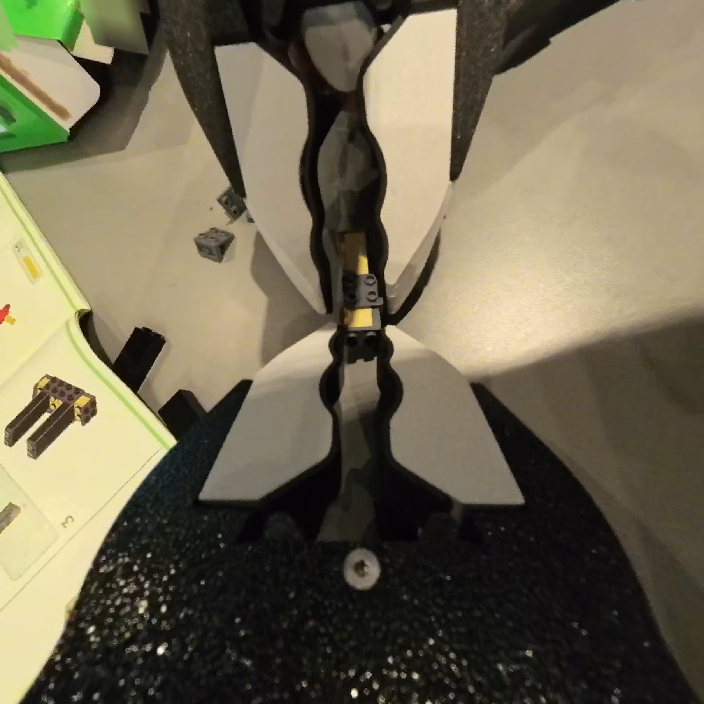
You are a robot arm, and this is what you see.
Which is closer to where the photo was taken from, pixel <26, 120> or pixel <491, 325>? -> Pixel <491, 325>.
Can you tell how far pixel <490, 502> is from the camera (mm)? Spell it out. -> Sixty-three millimetres.
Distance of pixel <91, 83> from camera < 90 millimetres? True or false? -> False.
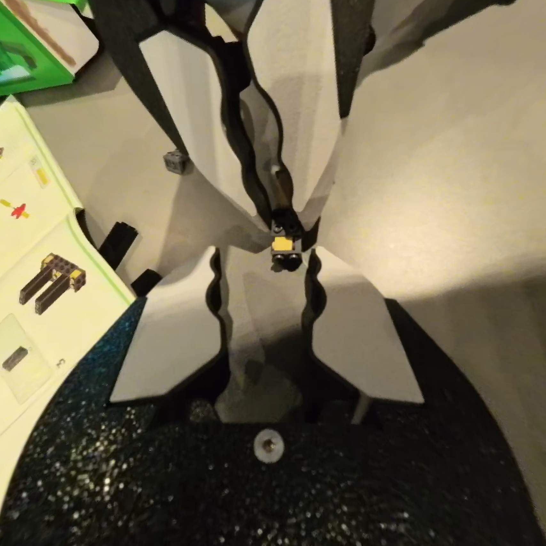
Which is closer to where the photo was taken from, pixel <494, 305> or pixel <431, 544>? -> Pixel <431, 544>.
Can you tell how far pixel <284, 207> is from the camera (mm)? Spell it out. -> One hundred forty millimetres.
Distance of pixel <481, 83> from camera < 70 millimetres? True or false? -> False.
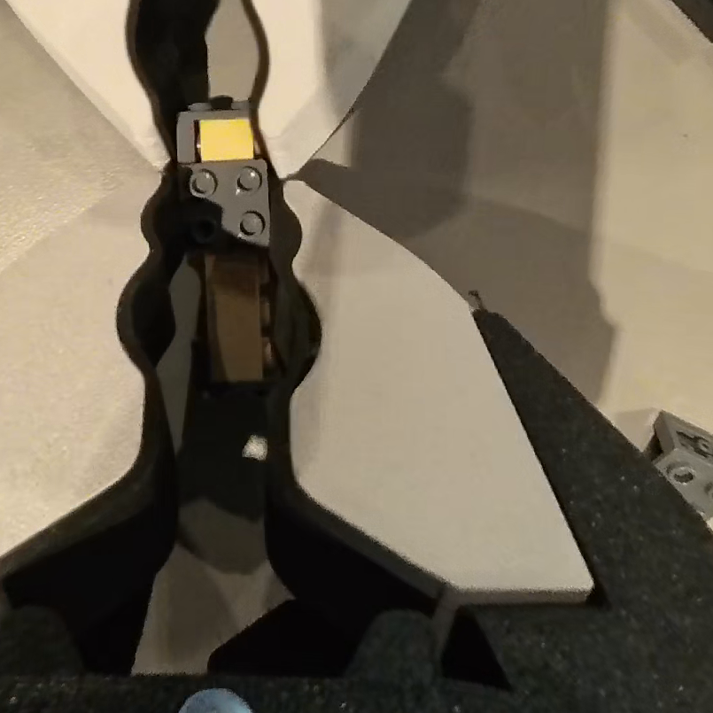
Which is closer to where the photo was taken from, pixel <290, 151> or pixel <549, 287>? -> Pixel <290, 151>.
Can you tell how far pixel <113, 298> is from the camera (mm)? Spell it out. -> Ninety-one millimetres.
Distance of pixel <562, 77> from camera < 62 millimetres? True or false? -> False.
